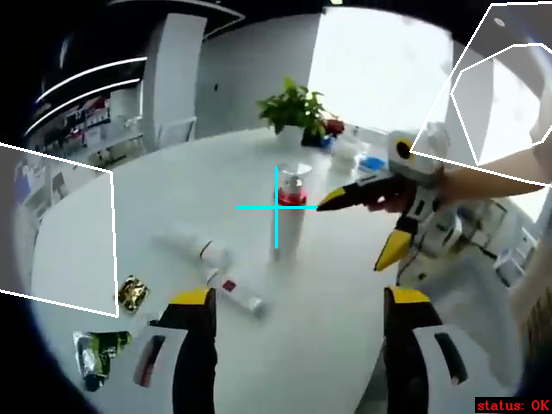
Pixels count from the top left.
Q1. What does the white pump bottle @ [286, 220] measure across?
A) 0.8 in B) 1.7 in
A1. B)

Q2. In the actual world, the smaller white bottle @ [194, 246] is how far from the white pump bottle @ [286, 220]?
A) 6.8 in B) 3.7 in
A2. A)

